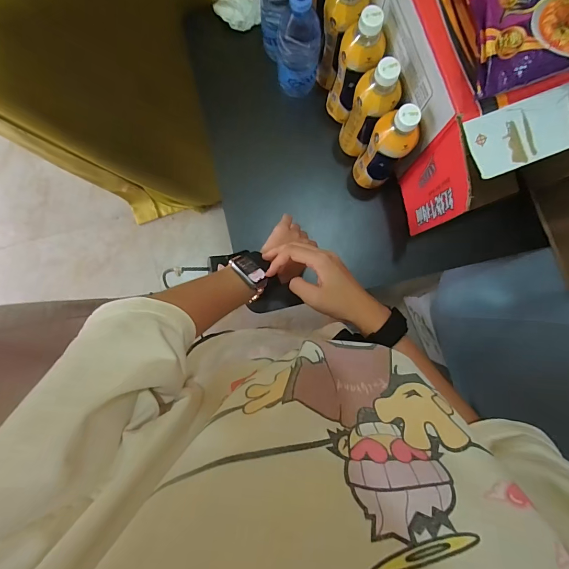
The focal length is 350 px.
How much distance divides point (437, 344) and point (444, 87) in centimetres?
94.7

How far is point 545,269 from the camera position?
2.245 feet

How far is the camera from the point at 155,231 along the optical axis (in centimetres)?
137.0

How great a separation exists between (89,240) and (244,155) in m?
0.974

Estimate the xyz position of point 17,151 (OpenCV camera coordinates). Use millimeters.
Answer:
(-1047, -520, 1381)

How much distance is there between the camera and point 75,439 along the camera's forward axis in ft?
0.683

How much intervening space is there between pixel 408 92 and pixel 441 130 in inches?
3.44

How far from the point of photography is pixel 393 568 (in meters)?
0.177

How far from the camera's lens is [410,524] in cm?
19.3

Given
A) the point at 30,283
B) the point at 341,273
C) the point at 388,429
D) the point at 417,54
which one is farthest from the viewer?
the point at 30,283

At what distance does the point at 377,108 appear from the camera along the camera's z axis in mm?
496

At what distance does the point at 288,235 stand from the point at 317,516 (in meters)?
0.376

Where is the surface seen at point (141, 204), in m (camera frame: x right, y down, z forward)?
(-0.559, -0.311, 1.376)

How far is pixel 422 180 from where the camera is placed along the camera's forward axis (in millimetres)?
550

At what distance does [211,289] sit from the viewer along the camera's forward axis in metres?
0.367

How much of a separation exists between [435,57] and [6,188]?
5.331 ft

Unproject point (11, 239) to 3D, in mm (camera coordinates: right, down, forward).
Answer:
(-1080, -179, 1392)

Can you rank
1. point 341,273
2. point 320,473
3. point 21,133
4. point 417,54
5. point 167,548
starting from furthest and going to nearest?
point 21,133 → point 417,54 → point 341,273 → point 320,473 → point 167,548

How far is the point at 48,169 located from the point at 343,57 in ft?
4.461

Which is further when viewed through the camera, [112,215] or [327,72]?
[112,215]

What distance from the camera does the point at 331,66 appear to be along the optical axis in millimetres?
594

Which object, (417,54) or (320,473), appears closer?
(320,473)

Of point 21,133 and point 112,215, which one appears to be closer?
point 21,133
